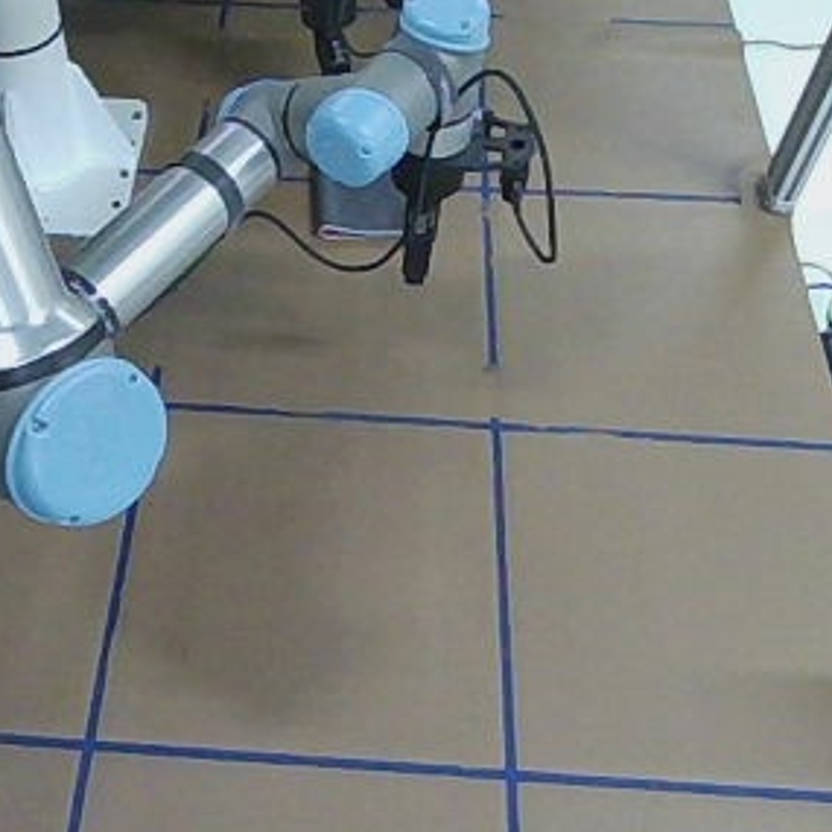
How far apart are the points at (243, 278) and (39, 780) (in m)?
0.67
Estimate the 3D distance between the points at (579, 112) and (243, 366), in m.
0.67
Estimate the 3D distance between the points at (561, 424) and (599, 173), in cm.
45.6
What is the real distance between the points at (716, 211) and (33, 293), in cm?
107.6
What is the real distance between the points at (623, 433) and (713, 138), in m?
0.56
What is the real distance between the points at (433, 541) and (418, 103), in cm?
46.5
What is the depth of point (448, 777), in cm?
100.4
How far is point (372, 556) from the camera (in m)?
1.14
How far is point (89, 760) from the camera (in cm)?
101.7
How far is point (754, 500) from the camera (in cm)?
118.3
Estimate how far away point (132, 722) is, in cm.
103.7
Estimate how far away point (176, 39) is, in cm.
165.5
